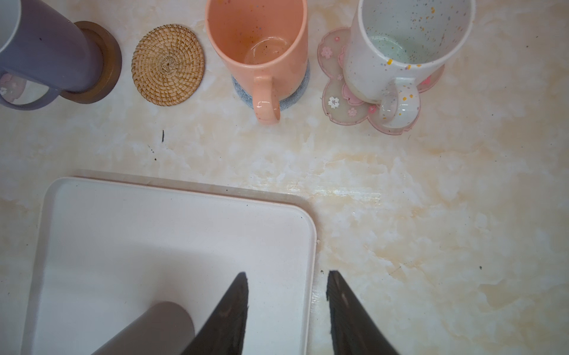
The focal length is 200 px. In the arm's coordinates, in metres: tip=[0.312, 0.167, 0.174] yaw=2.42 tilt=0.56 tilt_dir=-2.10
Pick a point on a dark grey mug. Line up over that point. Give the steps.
Dark grey mug: at (70, 61)
Spot straight below the gripper: (299, 223)
Gap right in the picture: about -0.281 m
Gap up in the picture: about 0.188 m
Picture right, in the arm's axes = (cos(yaw), sin(yaw)) = (cos(2.42), sin(2.42)) = (-0.751, 0.661)
Picture up, in the arm's axes = (-sin(yaw), cos(yaw)) = (-0.661, -0.751)
Move = gap right * picture right + gap up * picture up = -0.281 * (-0.751, 0.661) + 0.188 * (-0.661, -0.751) = (0.087, -0.327) m
New position = tip + move = (0.312, 0.167) + (0.087, -0.327) = (0.399, -0.160) m
Length of the move = sqrt(0.087^2 + (-0.327)^2) = 0.338 m
Lined up before the move (within 0.02 m)? 0.338 >= 0.02, so no
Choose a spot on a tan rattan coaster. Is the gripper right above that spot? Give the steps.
Tan rattan coaster: at (169, 65)
Spot straight below the gripper: (299, 223)
Gap right in the picture: about -0.183 m
Gap up in the picture: about 0.202 m
Picture right, in the arm's axes = (cos(yaw), sin(yaw)) = (cos(2.42), sin(2.42)) = (-0.751, 0.661)
Picture up, in the arm's axes = (-sin(yaw), cos(yaw)) = (-0.661, -0.751)
Move = gap right * picture right + gap up * picture up = -0.183 * (-0.751, 0.661) + 0.202 * (-0.661, -0.751) = (0.004, -0.273) m
New position = tip + move = (0.312, 0.167) + (0.004, -0.273) = (0.316, -0.106) m
Length of the move = sqrt(0.004^2 + (-0.273)^2) = 0.273 m
Lined up (within 0.02 m)? 0.273 >= 0.02, so no
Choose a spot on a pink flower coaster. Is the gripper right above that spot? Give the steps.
Pink flower coaster: at (346, 110)
Spot straight below the gripper: (299, 223)
Gap right in the picture: about 0.061 m
Gap up in the picture: about 0.135 m
Picture right, in the arm's axes = (cos(yaw), sin(yaw)) = (cos(2.42), sin(2.42)) = (-0.751, 0.661)
Picture up, in the arm's axes = (-sin(yaw), cos(yaw)) = (-0.661, -0.751)
Move = gap right * picture right + gap up * picture up = 0.061 * (-0.751, 0.661) + 0.135 * (-0.661, -0.751) = (-0.135, -0.061) m
New position = tip + move = (0.312, 0.167) + (-0.135, -0.061) = (0.177, 0.106) m
Length of the move = sqrt((-0.135)^2 + (-0.061)^2) = 0.148 m
Lined up (within 0.02 m)? 0.148 >= 0.02, so no
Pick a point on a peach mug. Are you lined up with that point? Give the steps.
Peach mug: at (257, 31)
Spot straight below the gripper: (299, 223)
Gap right in the picture: about -0.048 m
Gap up in the picture: about 0.220 m
Picture right, in the arm's axes = (cos(yaw), sin(yaw)) = (cos(2.42), sin(2.42)) = (-0.751, 0.661)
Picture up, in the arm's axes = (-sin(yaw), cos(yaw)) = (-0.661, -0.751)
Move = gap right * picture right + gap up * picture up = -0.048 * (-0.751, 0.661) + 0.220 * (-0.661, -0.751) = (-0.109, -0.197) m
New position = tip + move = (0.312, 0.167) + (-0.109, -0.197) = (0.203, -0.030) m
Length of the move = sqrt((-0.109)^2 + (-0.197)^2) = 0.225 m
Lined up (within 0.02 m)? 0.225 >= 0.02, so no
